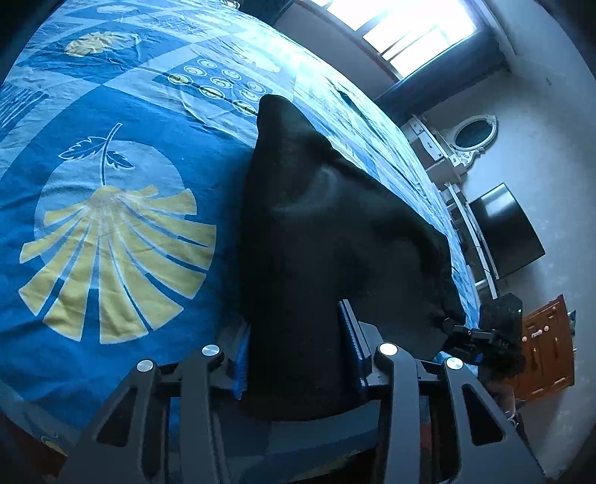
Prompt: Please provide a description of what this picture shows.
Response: The picture shows gripper jaws at a piece of dark fabric on a patterned bed cover, with a window, a mirror and a dark screen visible in the room beyond.

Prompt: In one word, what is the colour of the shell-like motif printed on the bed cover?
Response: Yellow

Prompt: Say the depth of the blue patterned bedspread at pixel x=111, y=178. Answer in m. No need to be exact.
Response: 0.10 metres

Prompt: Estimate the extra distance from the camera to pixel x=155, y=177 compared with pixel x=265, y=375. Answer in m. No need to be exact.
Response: 0.03 metres

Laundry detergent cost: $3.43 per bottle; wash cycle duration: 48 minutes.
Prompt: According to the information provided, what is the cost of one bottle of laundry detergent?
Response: One bottle of laundry detergent costs $3.43.

